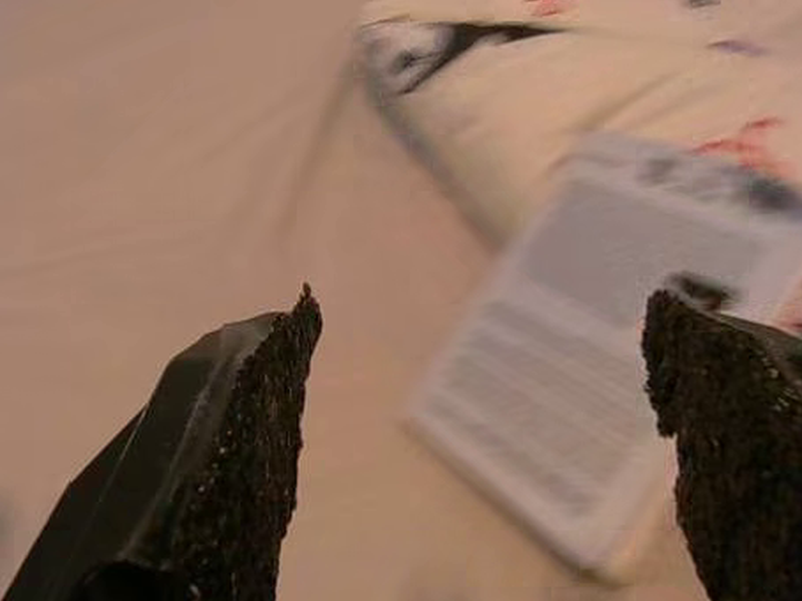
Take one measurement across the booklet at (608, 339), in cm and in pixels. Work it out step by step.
Real size ≈ 19.4 cm
Opposite edges: (509, 507), (716, 158)
Apparent size = √((716 - 509)² + (507 - 158)²) = 406 px
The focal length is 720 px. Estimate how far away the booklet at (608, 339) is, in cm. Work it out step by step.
Distance from the camera = focal length · real size / apparent size = 720 · 19.4 / 406 = 34.4 cm
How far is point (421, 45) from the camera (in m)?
0.467
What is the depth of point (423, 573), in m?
0.331
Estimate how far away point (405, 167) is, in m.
0.525
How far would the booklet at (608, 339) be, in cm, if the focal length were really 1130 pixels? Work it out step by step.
Distance from the camera = focal length · real size / apparent size = 1130 · 19.4 / 406 = 54.0 cm
